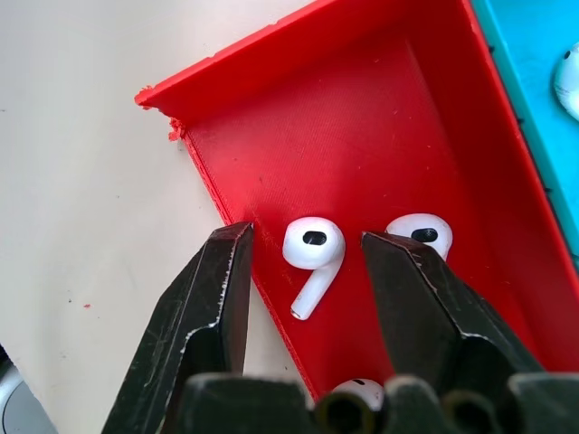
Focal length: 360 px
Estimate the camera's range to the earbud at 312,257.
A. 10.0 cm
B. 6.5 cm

A.

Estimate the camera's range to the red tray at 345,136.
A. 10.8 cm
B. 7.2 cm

A.

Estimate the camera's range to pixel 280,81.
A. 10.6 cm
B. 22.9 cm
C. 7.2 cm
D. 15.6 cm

A.

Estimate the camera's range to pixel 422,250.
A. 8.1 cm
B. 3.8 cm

A.

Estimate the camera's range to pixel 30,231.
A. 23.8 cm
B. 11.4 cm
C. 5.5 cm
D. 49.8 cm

B.

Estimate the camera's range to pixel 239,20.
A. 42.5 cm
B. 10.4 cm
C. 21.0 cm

B.

